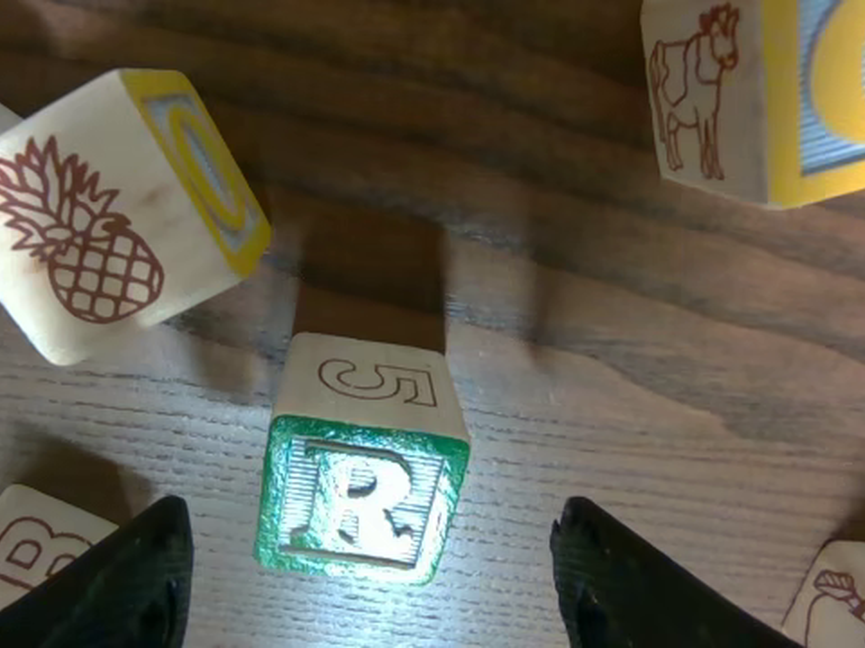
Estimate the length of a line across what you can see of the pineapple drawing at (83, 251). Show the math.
True size: about 2.3 cm
Opposite edges: (24, 150), (123, 318)
Size in the image = sqrt((123 - 24)^2 + (318 - 150)^2) = 195 px
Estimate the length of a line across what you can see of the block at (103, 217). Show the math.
True size: about 2.9 cm
Opposite edges: (42, 111), (162, 321)
Size in the image = sqrt((162 - 42)^2 + (321 - 111)^2) = 242 px
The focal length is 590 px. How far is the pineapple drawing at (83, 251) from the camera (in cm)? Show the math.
Depth = focal length * true size / size in the image = 590 * 2.3 / 195 = 7.0 cm
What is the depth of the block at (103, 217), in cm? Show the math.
Depth = focal length * true size / size in the image = 590 * 2.9 / 242 = 7.1 cm
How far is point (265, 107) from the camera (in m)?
0.096
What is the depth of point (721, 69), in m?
0.075
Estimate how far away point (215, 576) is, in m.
0.135
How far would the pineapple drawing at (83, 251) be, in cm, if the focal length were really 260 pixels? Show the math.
Depth = focal length * true size / size in the image = 260 * 2.3 / 195 = 3.1 cm
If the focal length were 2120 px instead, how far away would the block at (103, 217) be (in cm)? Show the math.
Depth = focal length * true size / size in the image = 2120 * 2.9 / 242 = 25.4 cm
